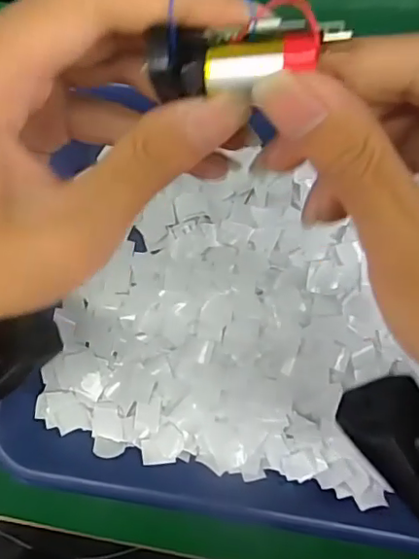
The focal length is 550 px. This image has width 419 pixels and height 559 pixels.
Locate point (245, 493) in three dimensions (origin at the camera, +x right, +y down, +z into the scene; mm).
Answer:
(21, 127, 330)

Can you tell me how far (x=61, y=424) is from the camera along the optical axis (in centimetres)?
34.2

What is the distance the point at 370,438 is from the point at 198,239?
178 mm

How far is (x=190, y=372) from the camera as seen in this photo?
1.127 feet

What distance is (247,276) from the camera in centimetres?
34.9

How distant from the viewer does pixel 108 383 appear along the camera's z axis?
344 mm

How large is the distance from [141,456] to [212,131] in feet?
0.788

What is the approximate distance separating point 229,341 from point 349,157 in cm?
21.8

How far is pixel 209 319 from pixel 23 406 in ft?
0.425

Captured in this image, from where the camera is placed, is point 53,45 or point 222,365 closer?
point 53,45

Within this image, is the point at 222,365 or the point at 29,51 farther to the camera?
the point at 222,365

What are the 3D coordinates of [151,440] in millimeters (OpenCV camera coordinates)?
(-36, 99, 337)

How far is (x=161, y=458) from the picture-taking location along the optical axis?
0.335m

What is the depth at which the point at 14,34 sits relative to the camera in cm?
12.7

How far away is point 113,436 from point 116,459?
0.049 ft

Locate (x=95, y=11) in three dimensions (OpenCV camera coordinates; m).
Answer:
(-0.028, -0.066, 0.130)

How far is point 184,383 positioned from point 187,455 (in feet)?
0.143

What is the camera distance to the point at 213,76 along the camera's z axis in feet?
0.467

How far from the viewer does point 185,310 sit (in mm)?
344

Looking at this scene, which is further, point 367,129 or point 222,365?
point 222,365

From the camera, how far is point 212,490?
329mm
